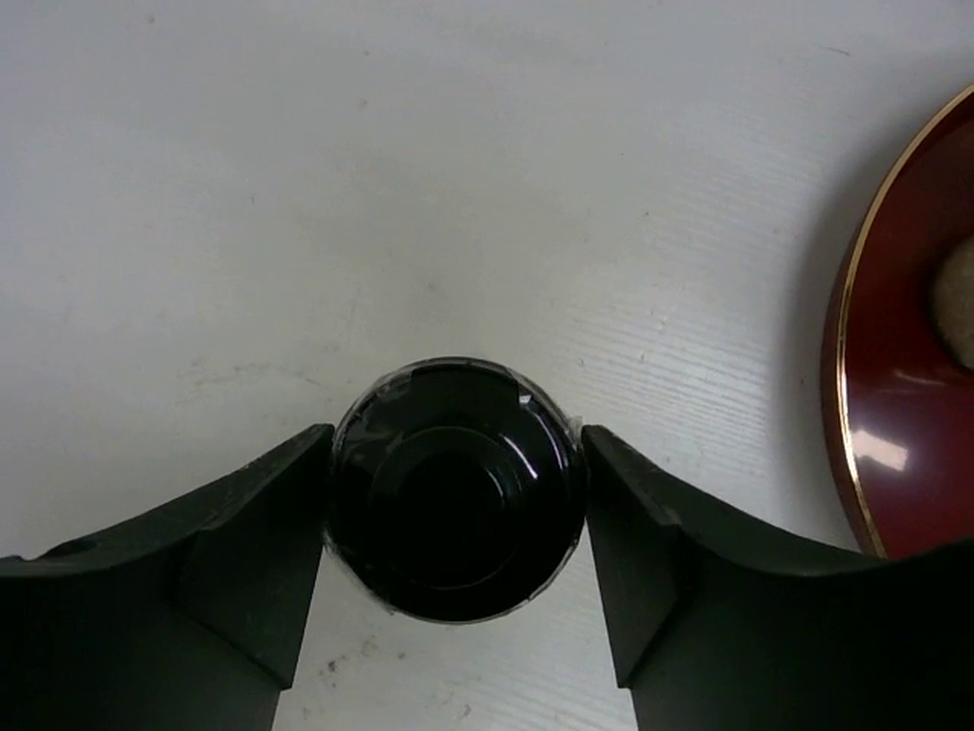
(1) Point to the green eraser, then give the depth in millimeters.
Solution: not visible
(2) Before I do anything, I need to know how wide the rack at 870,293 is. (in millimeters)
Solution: rack not visible
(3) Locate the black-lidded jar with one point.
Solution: 457,510
